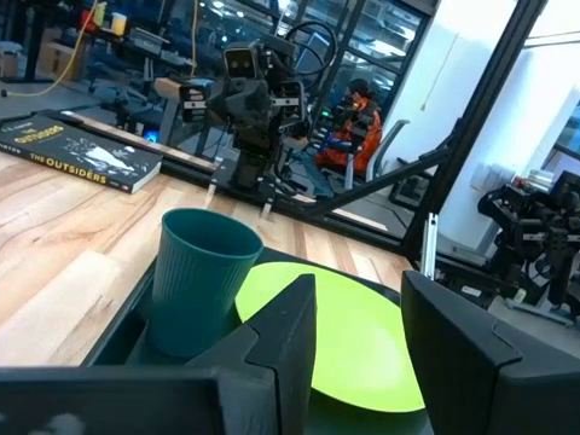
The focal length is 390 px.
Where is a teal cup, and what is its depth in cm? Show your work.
Pixel: (203, 260)
Edges: (155, 278), (239, 289)
Size in pixels = √((239 - 155)² + (289 - 278)²) = 85 px
Actual size ≈ 6.4 cm
Depth = focal length · actual size / size in pixels = 390 · 6.4 / 85 = 29.4 cm
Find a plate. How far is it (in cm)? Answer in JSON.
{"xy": [364, 372], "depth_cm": 39.7}
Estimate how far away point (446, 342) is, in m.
0.07
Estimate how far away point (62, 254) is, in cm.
39.0
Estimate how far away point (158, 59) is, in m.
3.64
